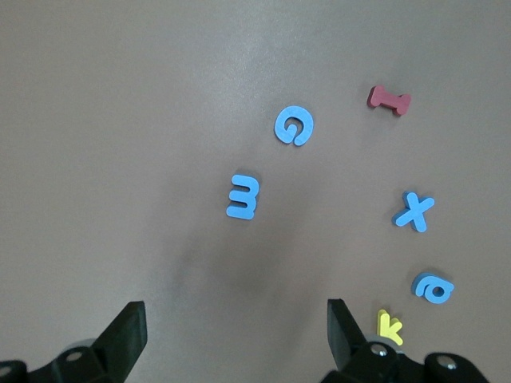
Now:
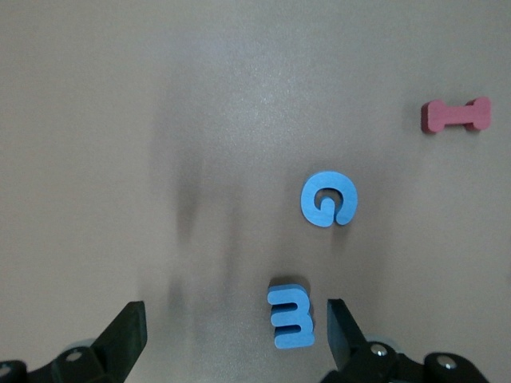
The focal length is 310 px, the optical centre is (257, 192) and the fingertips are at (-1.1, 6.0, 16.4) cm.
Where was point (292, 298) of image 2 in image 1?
[248, 184]
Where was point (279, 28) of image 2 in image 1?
out of view
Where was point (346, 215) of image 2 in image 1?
[302, 139]
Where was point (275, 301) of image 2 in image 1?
[237, 182]
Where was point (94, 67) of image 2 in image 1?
out of view
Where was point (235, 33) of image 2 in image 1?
out of view
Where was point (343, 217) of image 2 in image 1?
[299, 140]
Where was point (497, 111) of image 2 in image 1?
[413, 108]
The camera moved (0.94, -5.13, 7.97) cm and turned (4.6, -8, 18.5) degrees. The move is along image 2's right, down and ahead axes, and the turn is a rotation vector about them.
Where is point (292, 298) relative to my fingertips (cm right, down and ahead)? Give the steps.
Same point in image 1: (248, 184)
Lens distortion: small
With the camera's turn undone = (248, 184) rotated by (-4.6, 8, -18.5) degrees = (293, 205)
Shift in y = 205 − 298 = -93 px
Pixels from centre = 205 − 192 = 13 px
Depth = (focal length × move down − pixels from centre × move ahead) ÷ shift = (310 × (-5.13) − 13 × 7.97) ÷ (-93) = (-1590.3 − 103.61) ÷ (-93) = -1693.91 ÷ (-93) = 18.2 cm
Right of the camera = (x − centre x) × depth ÷ focal length = (292 − 257) × 18.2 ÷ 310 = 2.1 cm
Down from the camera = (y − centre y) × depth ÷ focal length = (298 − 192) × 18.2 ÷ 310 = 6.2 cm
Offset = (right, down, depth) − fingertips = (2.1, 6.2, 18.2) − (-1.1, 6.0, 16.4) = (3.2, 0.2, 1.8) cm
If I closed now, would that point be between the fingertips? no
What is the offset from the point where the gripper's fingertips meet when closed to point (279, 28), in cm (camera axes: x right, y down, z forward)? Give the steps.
Same point in image 1: out of view, so can't triangulate
Estimated depth ≈ 17.1 cm
Right of the camera ≈ 1.2 cm
Down from the camera ≈ -9.2 cm
Offset = (right, down, depth) − fingertips = (1.2, -9.2, 17.1) − (-1.1, 6.0, 16.4) = (2.3, -15.2, 0.7) cm
If I closed now, would that point be between the fingertips? no
